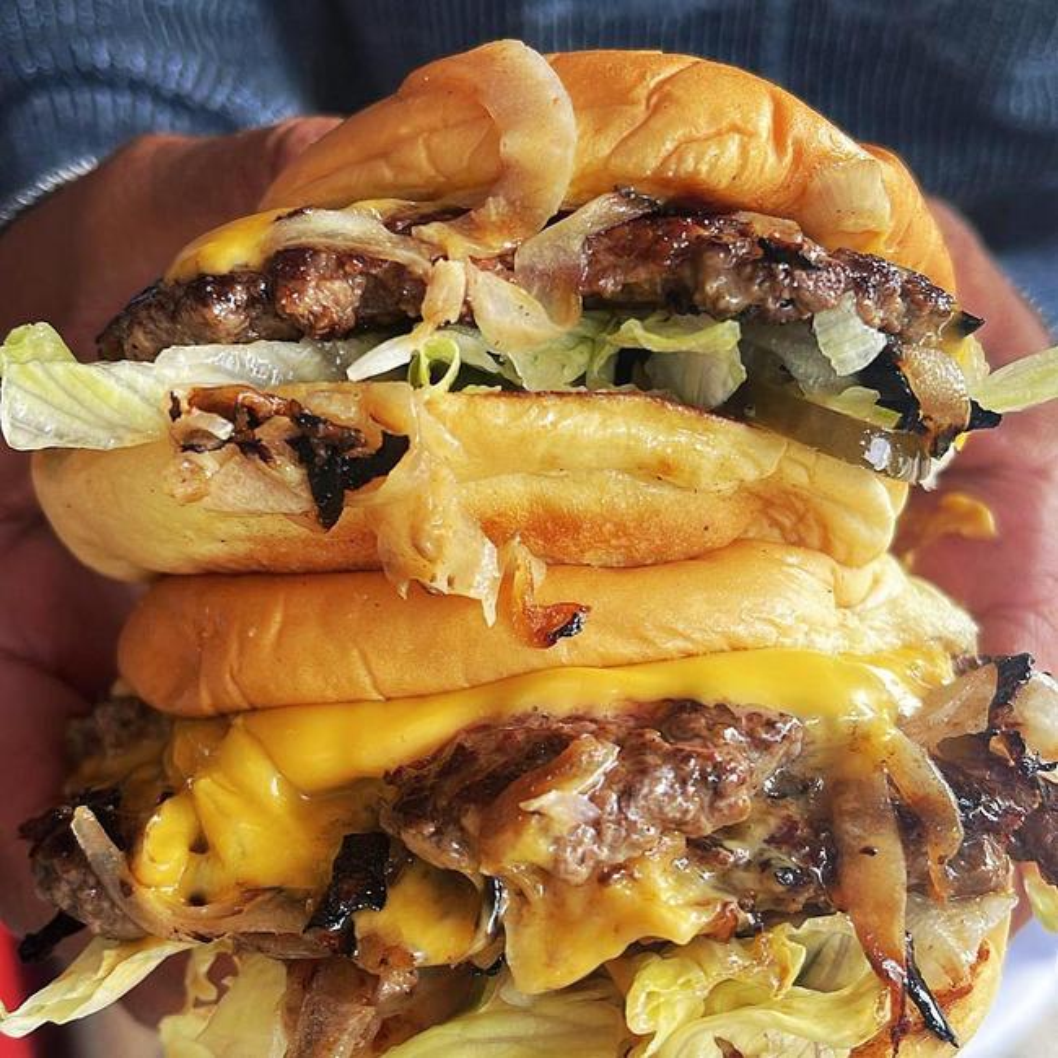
1. Give me the direct distance from the beef patty at <607, 277> to the caramelized onion at <873, 878>. [m]
0.076
2. Check: the caramelized onion at <873, 878> nearer than 0.3 meters to camera? Return a boolean.
true
3. What is the distance between the yellow american cheese at <341, 765> and the top bun at <633, 150>, measured point to point (m)?
0.080
4. Distance of the golden bun crust at <502, 480> relative to the spot at pixel <489, 397> (m)?
0.013
5. Report the depth value at the top bun at <633, 150>. [m]
0.206
6. What's the z-distance of the golden bun crust at <502, 480> from the camera (m)?
0.211
7. Quick check: how far is the spot at pixel <297, 427> from the spot at pixel <699, 832> (m)?
0.064
8. Give the depth of the beef patty at <607, 277> relative to the camera. [m]
0.207
